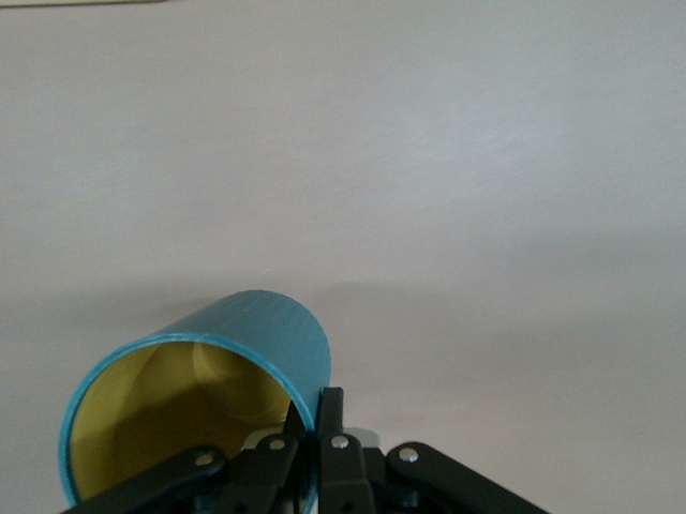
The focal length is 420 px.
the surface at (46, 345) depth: 28.8 centimetres
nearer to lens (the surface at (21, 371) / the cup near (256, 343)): The cup near (256, 343)
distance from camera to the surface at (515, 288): 30.2 centimetres
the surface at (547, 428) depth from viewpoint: 31.5 centimetres
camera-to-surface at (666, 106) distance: 29.3 centimetres
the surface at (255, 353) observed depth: 12.7 centimetres
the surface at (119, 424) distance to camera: 15.7 centimetres
